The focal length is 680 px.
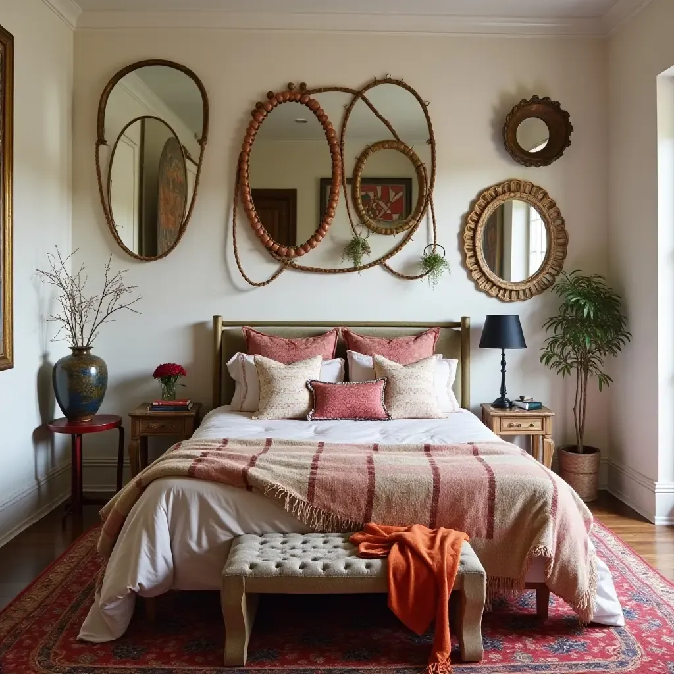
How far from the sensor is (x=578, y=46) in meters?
4.82

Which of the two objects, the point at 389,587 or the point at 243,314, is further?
the point at 243,314

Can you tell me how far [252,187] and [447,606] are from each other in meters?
3.25

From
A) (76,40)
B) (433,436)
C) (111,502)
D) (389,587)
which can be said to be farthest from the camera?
(76,40)

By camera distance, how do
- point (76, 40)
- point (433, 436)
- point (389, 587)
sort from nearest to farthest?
1. point (389, 587)
2. point (433, 436)
3. point (76, 40)

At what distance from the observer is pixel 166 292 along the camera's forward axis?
15.8ft

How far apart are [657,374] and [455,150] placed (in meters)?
2.04

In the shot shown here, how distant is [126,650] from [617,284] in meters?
3.85

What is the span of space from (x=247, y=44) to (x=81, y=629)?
385 centimetres

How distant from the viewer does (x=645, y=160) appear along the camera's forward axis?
431cm

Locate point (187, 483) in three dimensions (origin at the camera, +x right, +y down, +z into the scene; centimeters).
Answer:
(-61, 60, 278)

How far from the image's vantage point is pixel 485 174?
191 inches

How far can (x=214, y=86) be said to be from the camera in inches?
188

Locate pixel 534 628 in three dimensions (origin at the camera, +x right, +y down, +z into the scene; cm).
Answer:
(81, 119, 277)

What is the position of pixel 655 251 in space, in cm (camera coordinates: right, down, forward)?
(196, -53, 419)

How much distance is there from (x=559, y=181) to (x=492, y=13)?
1.24 metres

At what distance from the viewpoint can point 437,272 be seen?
191 inches

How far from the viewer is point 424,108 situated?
480 centimetres

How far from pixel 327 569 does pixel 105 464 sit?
2.91 meters

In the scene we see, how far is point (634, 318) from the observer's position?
4488 millimetres

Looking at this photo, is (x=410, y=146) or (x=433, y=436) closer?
(x=433, y=436)

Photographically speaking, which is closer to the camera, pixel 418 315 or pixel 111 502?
pixel 111 502

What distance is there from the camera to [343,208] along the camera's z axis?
482 centimetres
